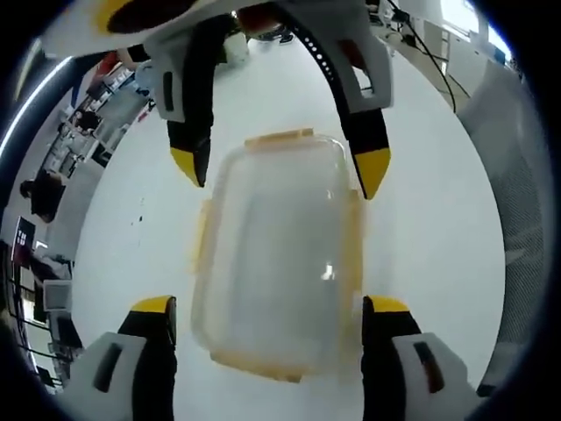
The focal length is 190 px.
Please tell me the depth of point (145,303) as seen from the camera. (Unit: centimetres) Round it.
Maybe 7 centimeters.
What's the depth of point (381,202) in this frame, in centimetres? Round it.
Roughly 17 centimeters.
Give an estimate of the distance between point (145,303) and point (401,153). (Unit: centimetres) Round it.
The distance is about 28 centimeters.
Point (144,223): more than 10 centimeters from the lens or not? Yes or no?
Yes.
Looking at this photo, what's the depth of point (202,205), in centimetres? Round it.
I'd say 24 centimeters.
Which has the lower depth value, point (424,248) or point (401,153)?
Point (424,248) is nearer.
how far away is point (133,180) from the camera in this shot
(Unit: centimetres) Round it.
It's 36 centimeters away.
